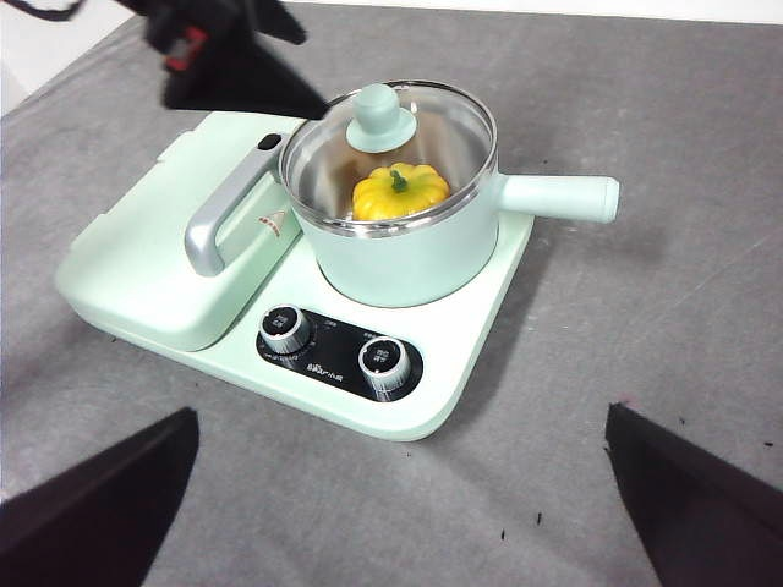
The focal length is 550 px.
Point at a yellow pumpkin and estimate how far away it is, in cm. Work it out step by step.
Position in the image: (398, 190)
Endpoints: (352, 201), (442, 178)
Span in pixels = sqrt((442 - 352)**2 + (201 - 178)**2) = 93 px
True span ~ 7.2 cm
Distance = focal length * true span / span in pixels = 550 * 7.2 / 93 = 42.6 cm
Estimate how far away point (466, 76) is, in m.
0.685
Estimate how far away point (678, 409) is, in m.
0.390
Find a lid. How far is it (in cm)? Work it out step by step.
Position in the image: (414, 122)
Endpoints: (292, 197), (492, 117)
Span in pixels = sqrt((492 - 292)**2 + (197 - 117)**2) = 215 px
True span ~ 15.2 cm
Distance = focal length * true span / span in pixels = 550 * 15.2 / 215 = 38.9 cm
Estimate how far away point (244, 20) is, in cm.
30.3
